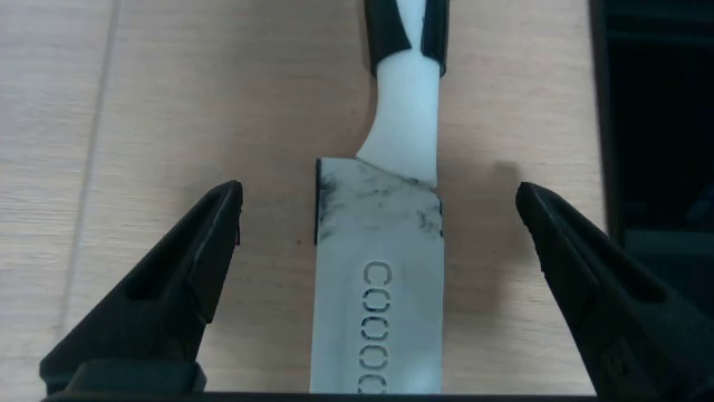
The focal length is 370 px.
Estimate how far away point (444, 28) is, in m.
0.139
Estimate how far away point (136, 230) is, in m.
0.137
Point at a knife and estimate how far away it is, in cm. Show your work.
Pixel: (358, 364)
Endpoints: (317, 195), (437, 197)
Span in the image = sqrt((437 - 317)^2 + (197 - 195)^2) = 120 px
Real span: about 4.1 cm
Distance from the camera = focal length * real span / span in the image = 370 * 4.1 / 120 = 12.6 cm
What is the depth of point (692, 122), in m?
0.138
